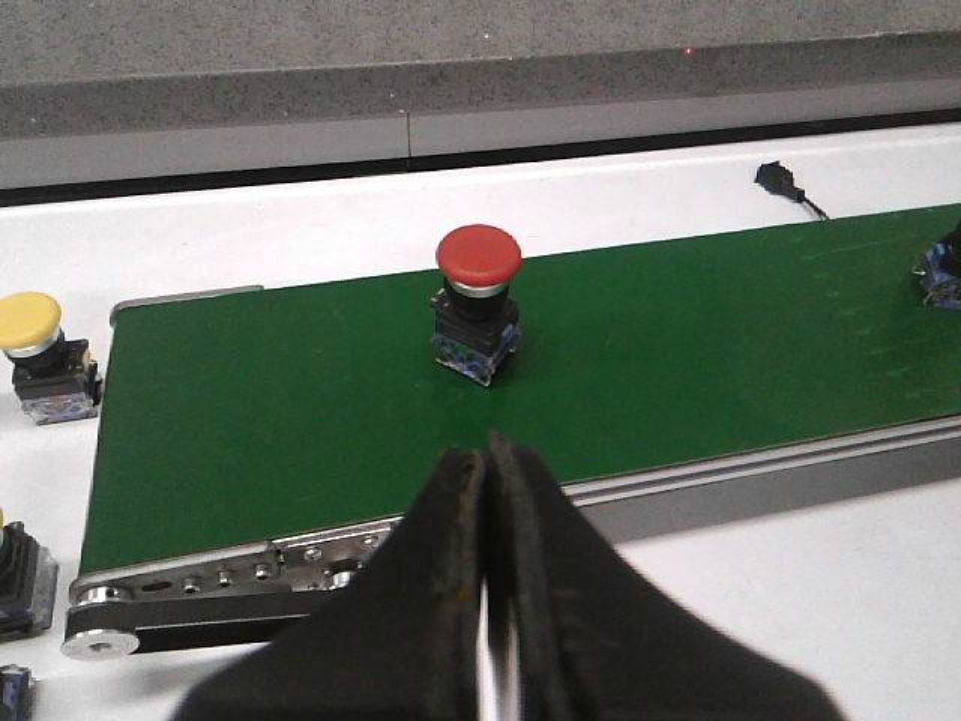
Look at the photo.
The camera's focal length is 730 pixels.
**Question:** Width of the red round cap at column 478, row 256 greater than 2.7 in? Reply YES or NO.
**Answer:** NO.

